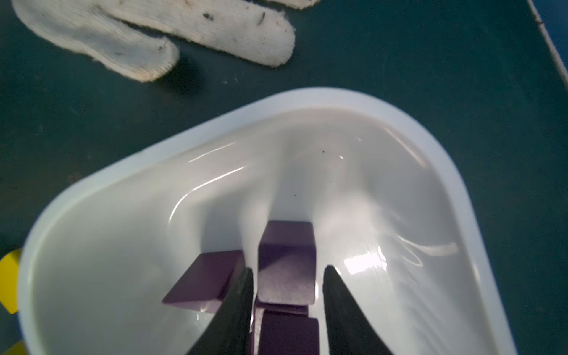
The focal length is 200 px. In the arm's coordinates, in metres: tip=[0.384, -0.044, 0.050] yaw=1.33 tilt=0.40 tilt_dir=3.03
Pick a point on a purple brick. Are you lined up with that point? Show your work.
Purple brick: pixel (287, 277)
Going straight down, the gripper lands at: (285, 276)
Gap right in the picture ≈ 0.001 m
Gap up in the picture ≈ -0.001 m
Picture right, in the arm's axes = (cos(yaw), sin(yaw)) = (cos(1.33), sin(1.33)) = (0.238, 0.971)
Picture up, in the arm's axes = (-sin(yaw), cos(yaw)) = (-0.971, 0.238)
Move = gap right × picture right + gap up × picture up = 0.001 × (0.238, 0.971) + (-0.001) × (-0.971, 0.238) = (0.001, 0.001) m
Goal = tip + move = (0.384, -0.044) + (0.001, 0.001) = (0.385, -0.043) m
Distance to move = √(0.001² + 0.001²) = 0.001 m
Lined up (within 0.02 m)? 0.001 < 0.02, so yes
